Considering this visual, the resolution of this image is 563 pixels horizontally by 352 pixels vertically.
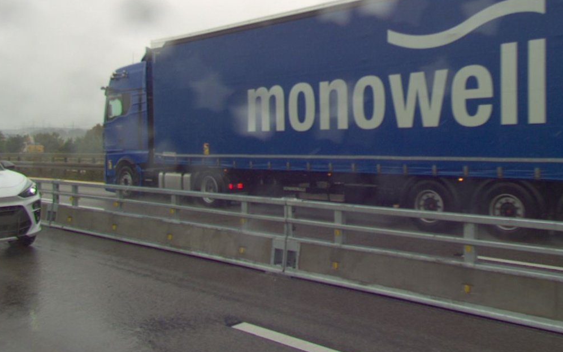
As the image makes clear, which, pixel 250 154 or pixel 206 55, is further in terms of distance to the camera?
pixel 206 55

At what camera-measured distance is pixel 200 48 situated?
12954 millimetres

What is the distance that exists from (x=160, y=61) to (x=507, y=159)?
947cm

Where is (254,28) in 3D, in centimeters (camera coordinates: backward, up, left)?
(-1167, 299, 56)

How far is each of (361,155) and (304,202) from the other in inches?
154

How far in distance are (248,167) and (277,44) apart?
2.51 m

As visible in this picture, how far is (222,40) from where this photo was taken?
12.4 m

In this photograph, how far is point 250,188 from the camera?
1223 centimetres

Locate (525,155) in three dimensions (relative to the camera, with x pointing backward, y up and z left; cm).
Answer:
(-786, 27, -347)

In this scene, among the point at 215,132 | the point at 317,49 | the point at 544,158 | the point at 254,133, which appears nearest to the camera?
the point at 544,158

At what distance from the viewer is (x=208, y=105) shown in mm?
12879

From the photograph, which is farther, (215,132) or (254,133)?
(215,132)

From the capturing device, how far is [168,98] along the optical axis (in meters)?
14.0

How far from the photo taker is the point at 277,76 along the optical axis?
36.7 ft

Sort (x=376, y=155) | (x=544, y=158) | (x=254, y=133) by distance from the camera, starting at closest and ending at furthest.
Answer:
(x=544, y=158) → (x=376, y=155) → (x=254, y=133)

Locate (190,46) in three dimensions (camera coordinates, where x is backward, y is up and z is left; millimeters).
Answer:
(-13095, 2925, 2112)

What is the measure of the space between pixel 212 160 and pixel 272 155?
1873 millimetres

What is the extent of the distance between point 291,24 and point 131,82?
583 cm

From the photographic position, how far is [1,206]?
29.2ft

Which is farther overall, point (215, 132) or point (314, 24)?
point (215, 132)

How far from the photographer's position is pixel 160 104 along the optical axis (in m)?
14.5

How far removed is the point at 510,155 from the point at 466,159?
0.72 meters

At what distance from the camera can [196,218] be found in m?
11.8
